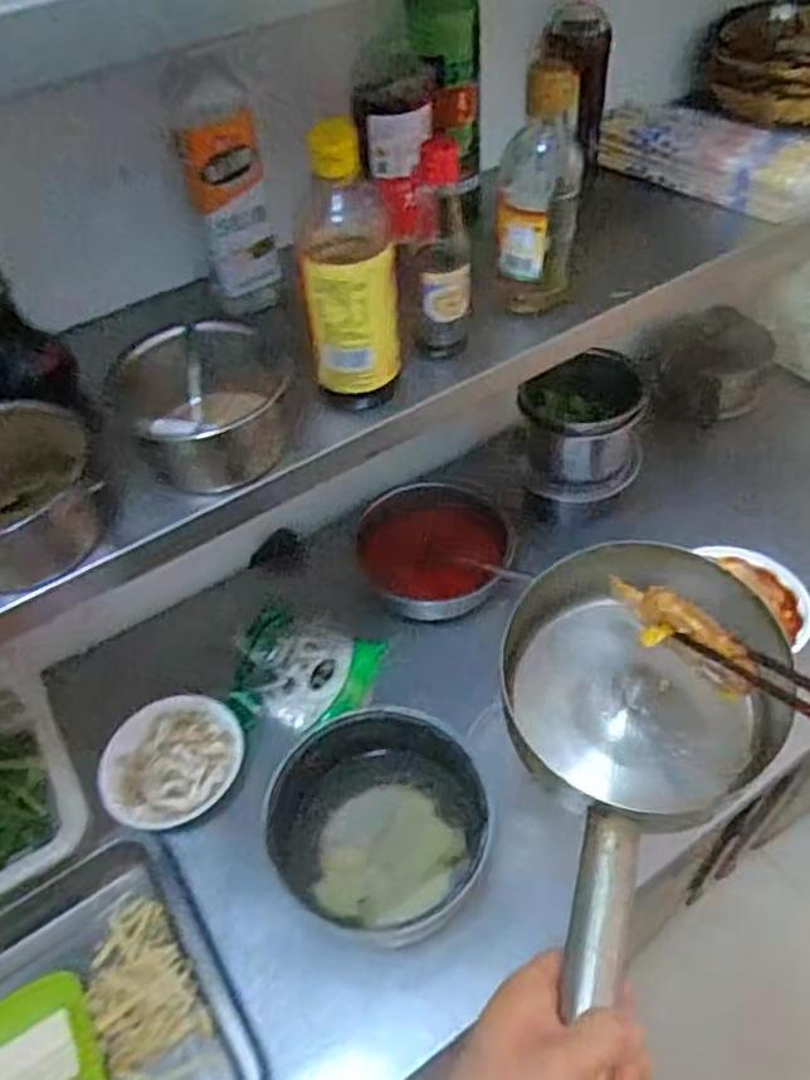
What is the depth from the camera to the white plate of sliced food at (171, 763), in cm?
81.7
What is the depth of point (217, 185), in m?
0.638
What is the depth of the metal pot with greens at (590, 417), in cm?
98.3
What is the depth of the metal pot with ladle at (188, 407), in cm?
59.4
